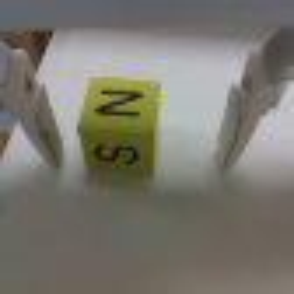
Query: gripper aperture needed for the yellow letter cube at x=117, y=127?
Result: approximately 3.3 centimetres
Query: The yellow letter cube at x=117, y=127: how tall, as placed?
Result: approximately 3.3 centimetres
